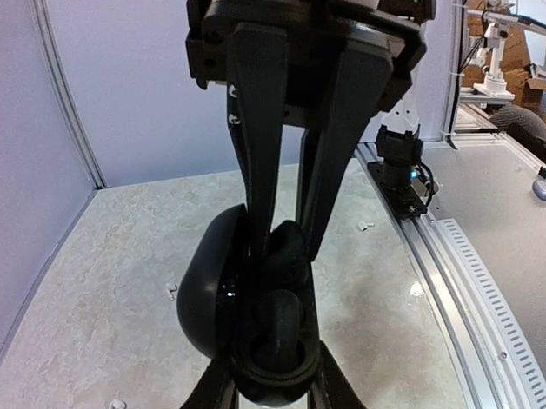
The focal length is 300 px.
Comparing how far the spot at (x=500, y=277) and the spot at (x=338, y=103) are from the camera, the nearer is the spot at (x=338, y=103).
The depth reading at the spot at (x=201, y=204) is 62.1 centimetres.
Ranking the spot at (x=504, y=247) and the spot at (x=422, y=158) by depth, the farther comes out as the spot at (x=422, y=158).
